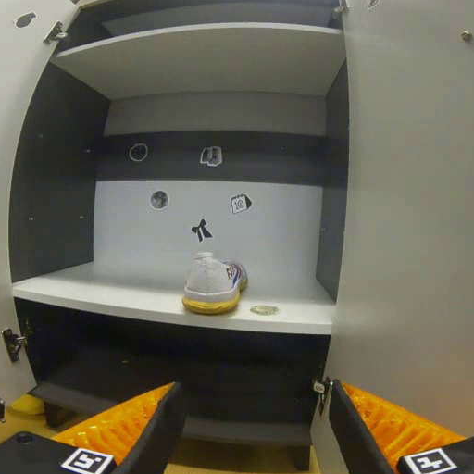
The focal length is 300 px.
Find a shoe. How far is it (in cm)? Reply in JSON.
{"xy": [218, 279], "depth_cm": 33.5}
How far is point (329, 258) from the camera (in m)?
0.49
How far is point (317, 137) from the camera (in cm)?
54.9
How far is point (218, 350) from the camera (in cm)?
58.7
